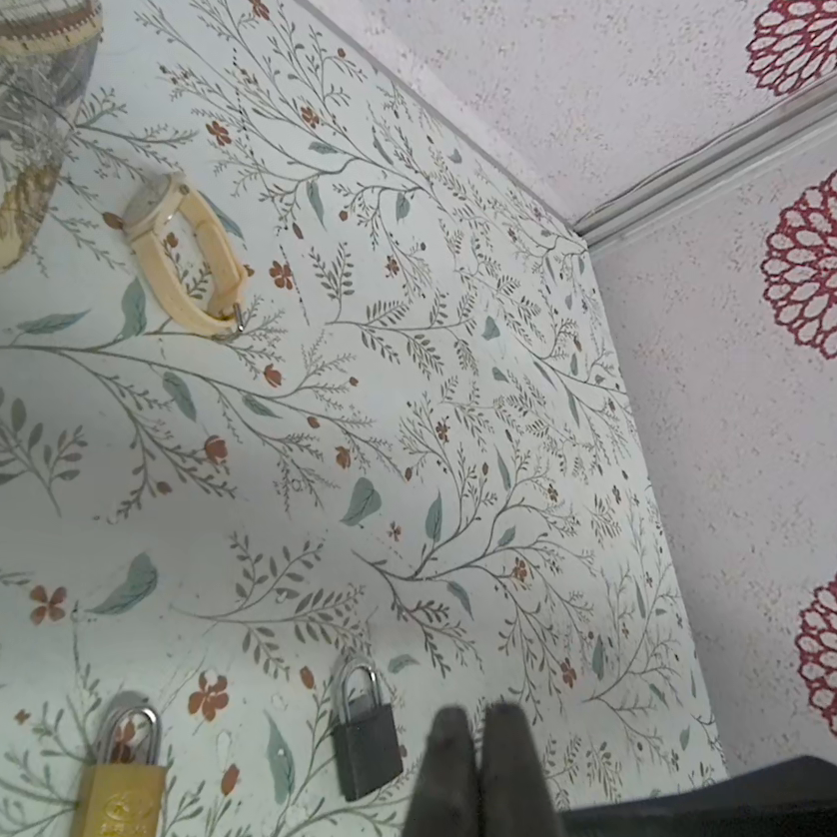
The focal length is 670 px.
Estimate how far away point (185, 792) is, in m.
0.240
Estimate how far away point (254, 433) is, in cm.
32.1
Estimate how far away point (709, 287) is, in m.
0.804
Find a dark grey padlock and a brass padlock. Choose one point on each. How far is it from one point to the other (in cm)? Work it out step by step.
Dark grey padlock: at (365, 741), depth: about 29.8 cm
Brass padlock: at (118, 811), depth: about 21.2 cm
Offset across the image: about 6.7 cm
Depth offset = 29.8 - 21.2 = 8.6 cm
Distance = sqrt(offset across the image^2 + depth offset^2) = sqrt(6.7^2 + 8.6^2) = 10.9 cm
